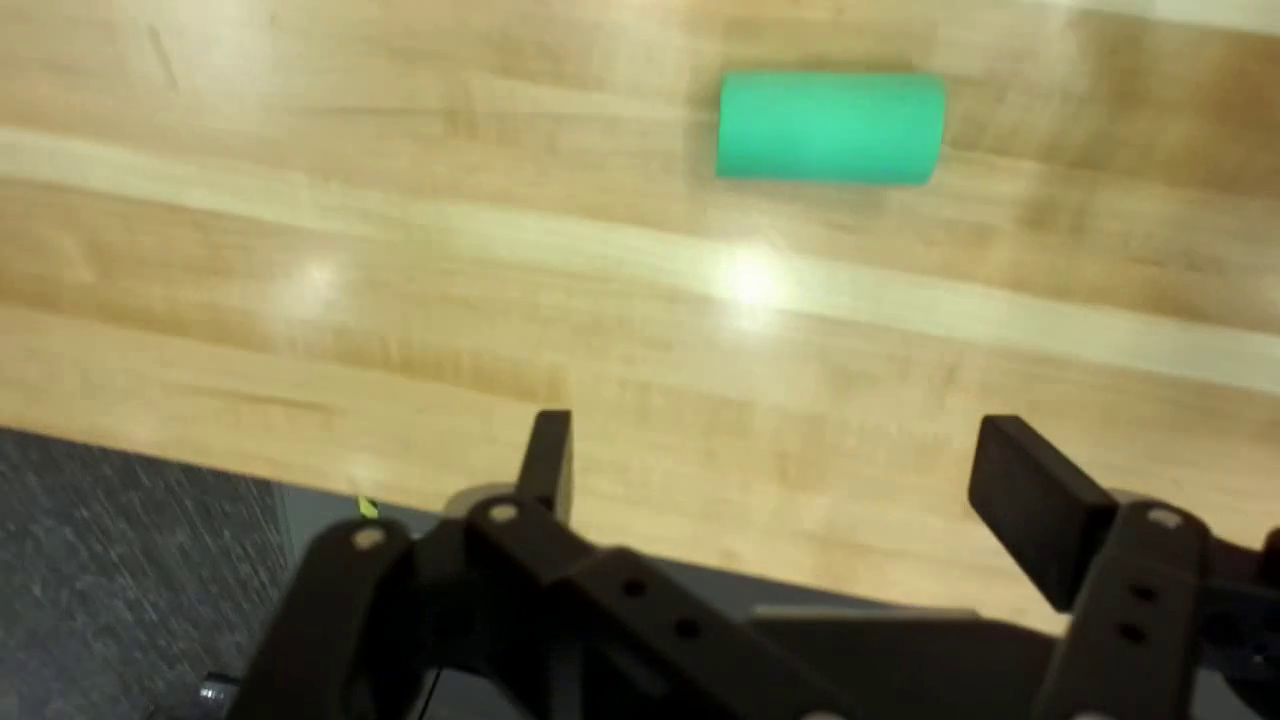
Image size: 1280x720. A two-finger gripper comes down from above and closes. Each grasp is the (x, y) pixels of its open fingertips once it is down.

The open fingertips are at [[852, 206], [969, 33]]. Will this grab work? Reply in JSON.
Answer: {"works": true}

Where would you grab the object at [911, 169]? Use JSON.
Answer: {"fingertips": [[813, 191], [835, 29]]}

